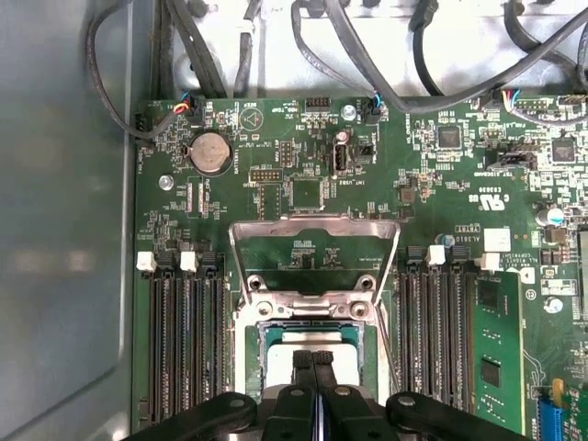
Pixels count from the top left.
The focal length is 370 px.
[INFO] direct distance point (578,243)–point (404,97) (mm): 115
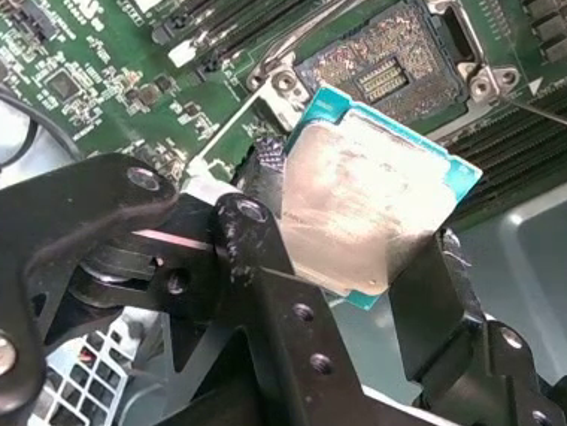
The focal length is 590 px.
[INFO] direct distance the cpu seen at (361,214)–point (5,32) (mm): 194
